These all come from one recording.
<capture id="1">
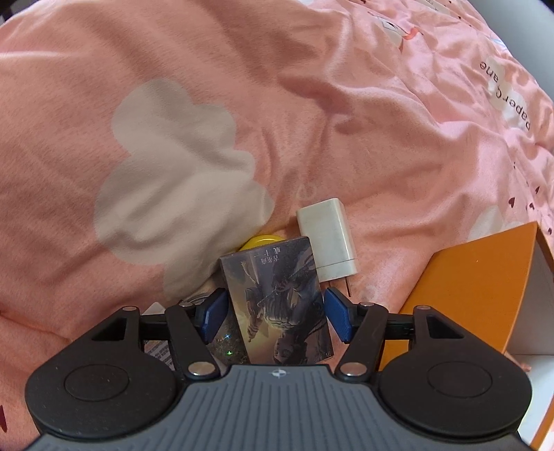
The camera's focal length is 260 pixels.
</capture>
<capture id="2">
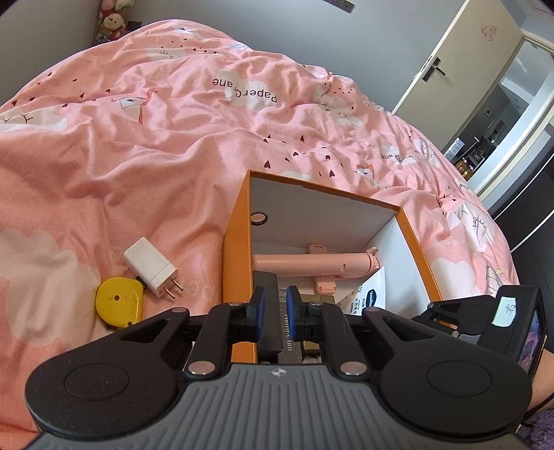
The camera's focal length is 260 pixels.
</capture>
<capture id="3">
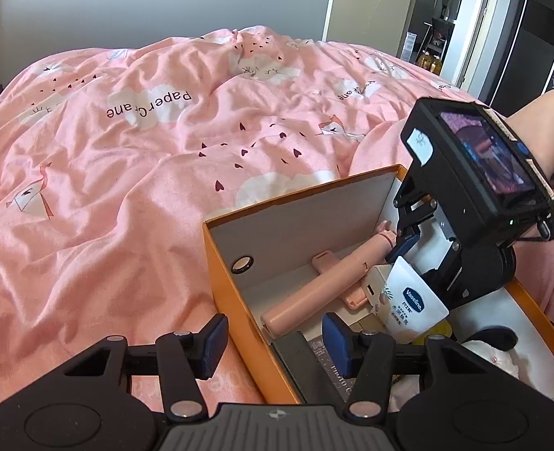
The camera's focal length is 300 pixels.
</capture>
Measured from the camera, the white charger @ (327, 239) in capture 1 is 0.18 m away.
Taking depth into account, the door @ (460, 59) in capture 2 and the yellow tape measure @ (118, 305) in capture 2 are 2.60 m apart.
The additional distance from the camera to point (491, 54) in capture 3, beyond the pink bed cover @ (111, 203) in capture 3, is 1.09 m.
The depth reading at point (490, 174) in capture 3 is 0.12 m.
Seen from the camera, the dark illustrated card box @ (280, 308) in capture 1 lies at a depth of 0.14 m.
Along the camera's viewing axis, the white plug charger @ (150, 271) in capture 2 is 0.23 m out.
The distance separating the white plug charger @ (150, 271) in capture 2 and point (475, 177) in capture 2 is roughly 3.80 m.
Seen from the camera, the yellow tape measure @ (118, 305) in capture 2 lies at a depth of 0.21 m.
